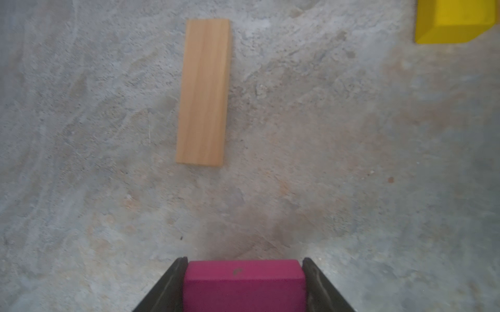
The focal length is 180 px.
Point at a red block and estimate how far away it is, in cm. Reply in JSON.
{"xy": [264, 285], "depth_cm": 8.0}
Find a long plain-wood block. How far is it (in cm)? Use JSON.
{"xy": [207, 47], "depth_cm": 11.4}
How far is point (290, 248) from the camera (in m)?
0.121
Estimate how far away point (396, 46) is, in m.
0.113
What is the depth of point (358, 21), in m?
0.116
